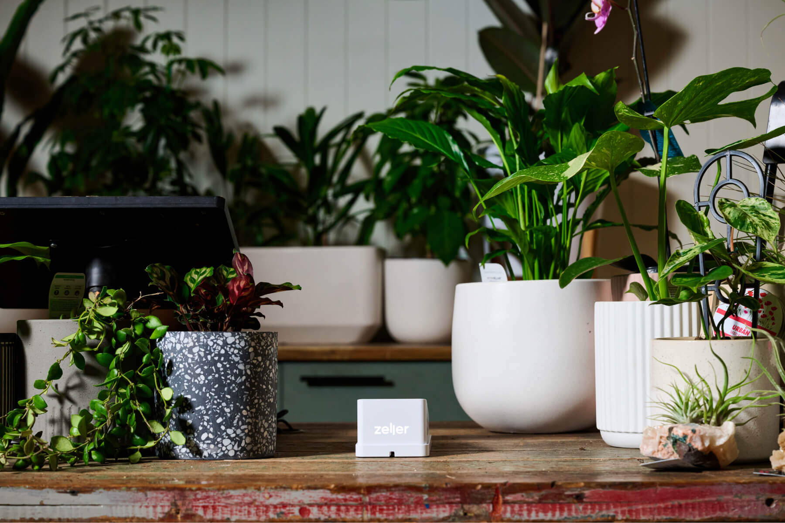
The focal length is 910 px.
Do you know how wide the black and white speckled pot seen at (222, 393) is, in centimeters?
About 13.9cm
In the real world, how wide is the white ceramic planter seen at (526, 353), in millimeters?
About 196mm
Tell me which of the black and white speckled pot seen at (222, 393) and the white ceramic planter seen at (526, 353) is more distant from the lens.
The white ceramic planter
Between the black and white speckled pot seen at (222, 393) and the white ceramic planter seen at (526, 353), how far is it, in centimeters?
About 39.8cm
